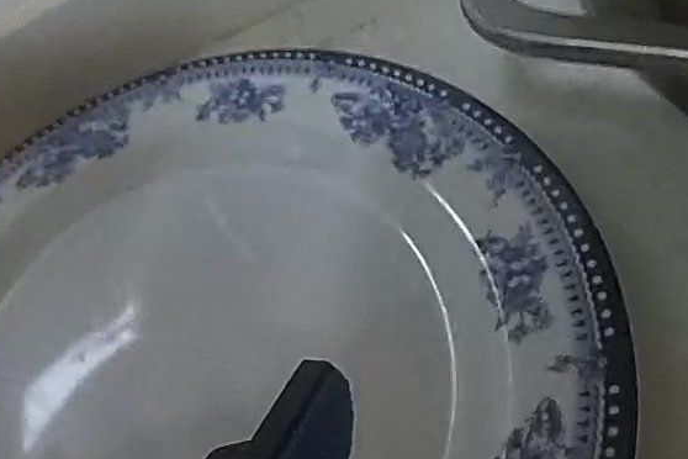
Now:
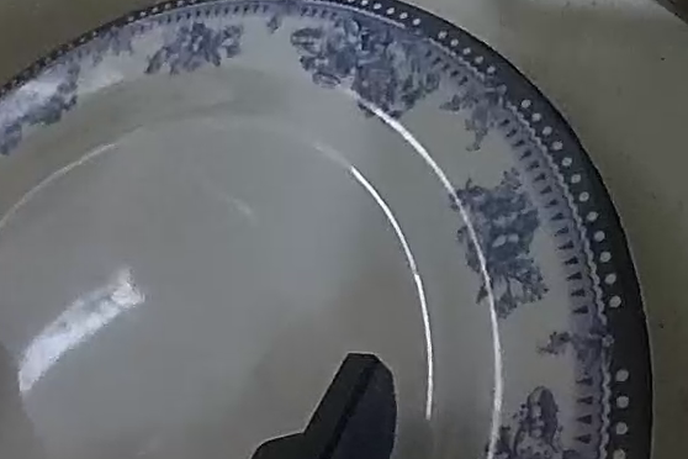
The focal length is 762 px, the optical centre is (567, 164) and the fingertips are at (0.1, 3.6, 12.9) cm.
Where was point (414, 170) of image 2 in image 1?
[440, 221]
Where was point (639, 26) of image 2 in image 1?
[631, 106]
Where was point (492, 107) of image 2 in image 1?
[509, 171]
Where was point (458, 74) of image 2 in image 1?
[479, 141]
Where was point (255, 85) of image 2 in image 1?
[298, 139]
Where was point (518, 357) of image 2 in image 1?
[528, 374]
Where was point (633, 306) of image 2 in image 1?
[623, 336]
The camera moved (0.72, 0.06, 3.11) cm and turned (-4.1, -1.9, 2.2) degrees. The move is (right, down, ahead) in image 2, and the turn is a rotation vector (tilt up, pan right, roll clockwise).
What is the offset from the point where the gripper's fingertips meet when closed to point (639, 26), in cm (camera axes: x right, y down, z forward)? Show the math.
In image 1: (631, 106)
Lens distortion: small
Corrected for the turn = (631, 106) rotated by (4.1, 1.9, -2.2) degrees = (654, 48)
Shift in y = 48 - 26 = 22 px
Pixels from centre = 48 - 164 = -116 px
Depth = (focal length · move down - pixels from centre · move ahead) / shift = (762 · 0.06 - (-116) · 3.11) / 22 = (45.72 - (-360.76)) / 22 = 406.48 / 22 = 18.5 cm
Right of the camera = (x - centre x) · depth / focal length = (639 - 567) · 18.5 / 762 = 1.7 cm
Down from the camera = (y - centre y) · depth / focal length = (26 - 164) · 18.5 / 762 = -3.4 cm
Offset = (right, down, depth) - fingertips = (1.7, -3.4, 18.5) - (0.1, 3.6, 12.9) = (1.6, -7.0, 5.6) cm
Between the fingers? no
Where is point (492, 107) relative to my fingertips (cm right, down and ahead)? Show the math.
In image 1: (509, 171)
Lens distortion: small
Corrected for the turn = (509, 171) rotated by (4.1, 1.9, -2.2) degrees = (534, 118)
Shift in x = 534 - 492 = 42 px
Pixels from centre = 534 - 567 = -33 px
Depth = (focal length · move right - pixels from centre · move ahead) / shift = (762 · 0.72 - (-33) · 3.11) / 42 = (548.64 - (-102.63)) / 42 = 651.27 / 42 = 15.5 cm
Right of the camera = (x - centre x) · depth / focal length = (492 - 567) · 15.5 / 762 = -1.5 cm
Down from the camera = (y - centre y) · depth / focal length = (107 - 164) · 15.5 / 762 = -1.2 cm
Offset = (right, down, depth) - fingertips = (-1.5, -1.2, 15.5) - (0.1, 3.6, 12.9) = (-1.6, -4.8, 2.6) cm
Between the fingers? no
